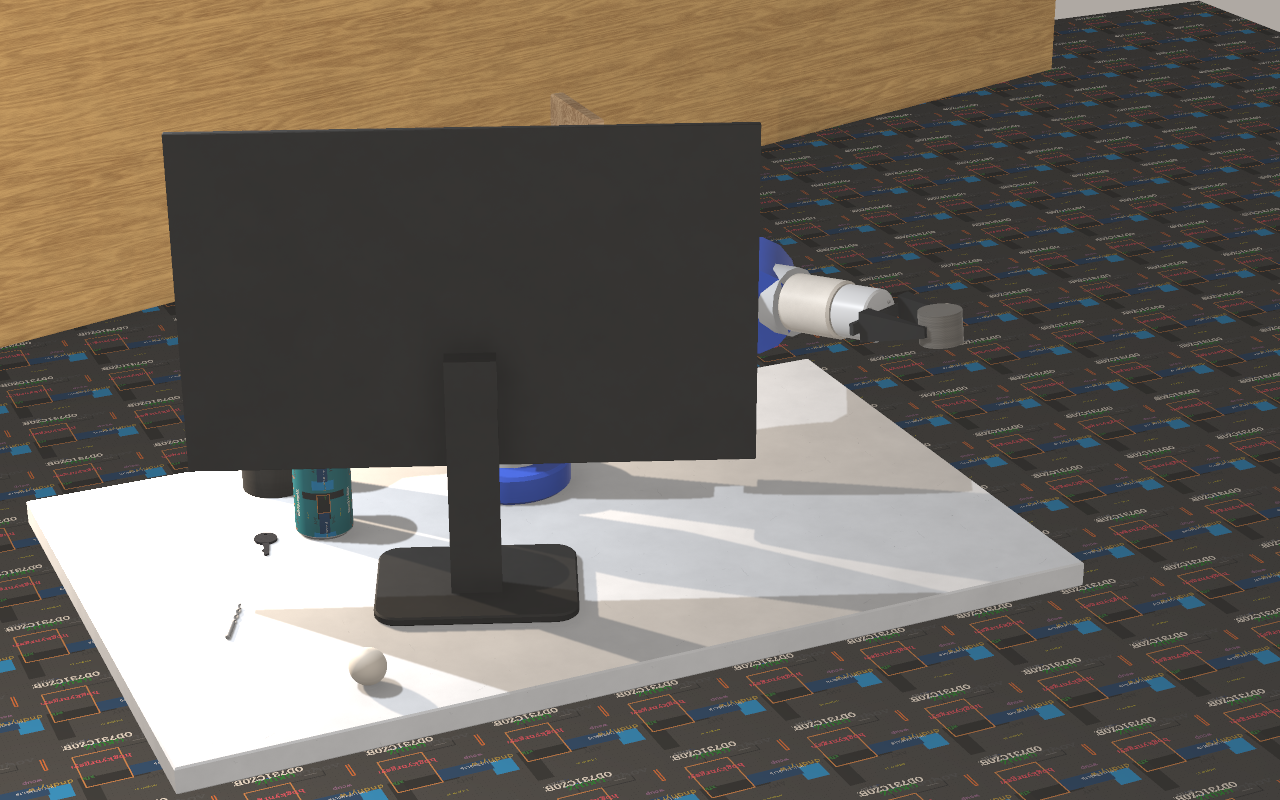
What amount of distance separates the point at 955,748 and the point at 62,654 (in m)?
1.59

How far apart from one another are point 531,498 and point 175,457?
2520 millimetres

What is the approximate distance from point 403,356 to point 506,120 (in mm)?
4042

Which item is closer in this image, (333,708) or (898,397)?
(333,708)

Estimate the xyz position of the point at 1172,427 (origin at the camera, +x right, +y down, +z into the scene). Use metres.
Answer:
(1.136, 0.059, 5.513)

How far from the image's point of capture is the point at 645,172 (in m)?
2.64

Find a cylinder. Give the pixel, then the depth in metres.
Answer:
[941,325], 2.936 metres

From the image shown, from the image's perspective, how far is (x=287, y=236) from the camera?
264.8cm

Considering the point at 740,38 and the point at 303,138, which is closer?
the point at 303,138

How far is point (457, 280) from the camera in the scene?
267.6cm

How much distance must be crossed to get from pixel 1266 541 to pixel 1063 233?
69.64 inches

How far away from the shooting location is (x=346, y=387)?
271.8cm

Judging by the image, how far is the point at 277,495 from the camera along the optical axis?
3031mm

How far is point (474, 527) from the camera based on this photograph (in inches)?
108.68

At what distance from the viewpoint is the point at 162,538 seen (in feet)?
9.64

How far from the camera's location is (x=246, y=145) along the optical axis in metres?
2.61

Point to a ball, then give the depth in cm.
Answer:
(367, 666), 260.6 cm

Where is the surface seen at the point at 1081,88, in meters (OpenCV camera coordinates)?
(1.336, -0.943, 7.818)

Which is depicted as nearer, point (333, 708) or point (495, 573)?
point (333, 708)
